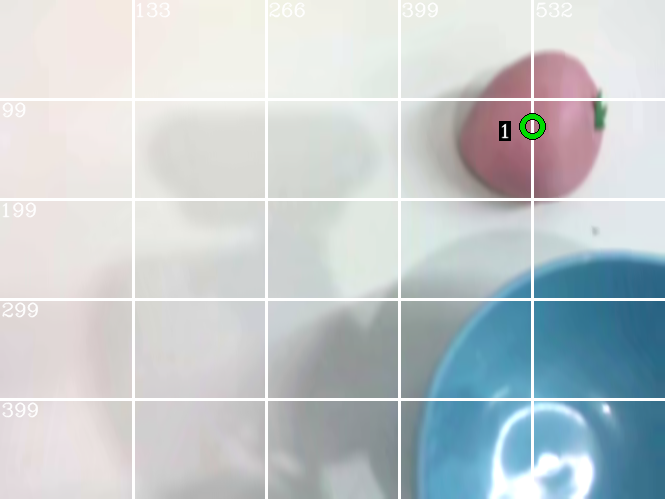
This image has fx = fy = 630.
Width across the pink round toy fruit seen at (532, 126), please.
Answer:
2.3 inches.
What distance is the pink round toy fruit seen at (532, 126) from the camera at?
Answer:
10.2 inches.
